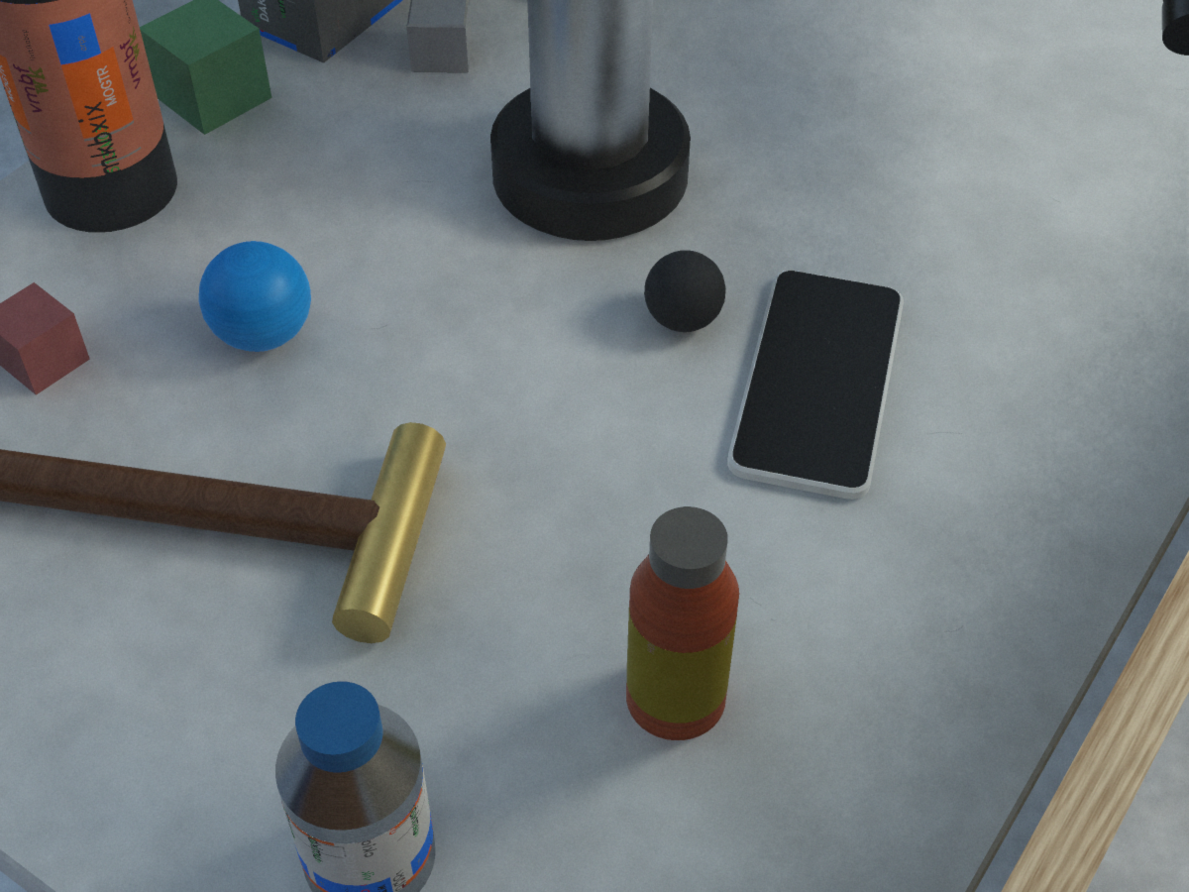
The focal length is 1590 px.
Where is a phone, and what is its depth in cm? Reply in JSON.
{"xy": [817, 386], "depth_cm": 81.1}
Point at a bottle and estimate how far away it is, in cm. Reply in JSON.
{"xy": [356, 794], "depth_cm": 57.6}
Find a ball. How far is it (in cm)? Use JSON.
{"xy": [255, 296], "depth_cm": 79.5}
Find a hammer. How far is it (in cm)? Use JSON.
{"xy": [265, 513], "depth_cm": 73.9}
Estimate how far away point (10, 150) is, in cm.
236.5
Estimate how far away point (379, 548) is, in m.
0.722
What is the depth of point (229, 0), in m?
2.609
